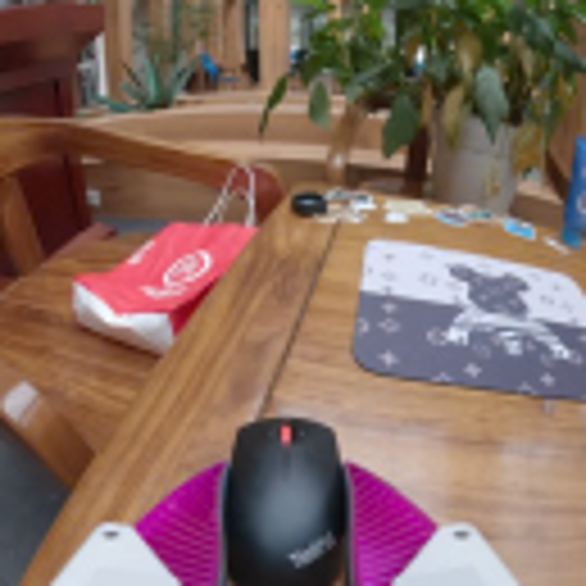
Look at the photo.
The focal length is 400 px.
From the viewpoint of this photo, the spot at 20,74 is 37.2 in away.
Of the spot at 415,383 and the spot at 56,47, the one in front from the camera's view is the spot at 415,383.
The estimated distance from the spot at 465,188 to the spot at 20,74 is 56.4 in.
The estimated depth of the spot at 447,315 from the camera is 12.5 in.
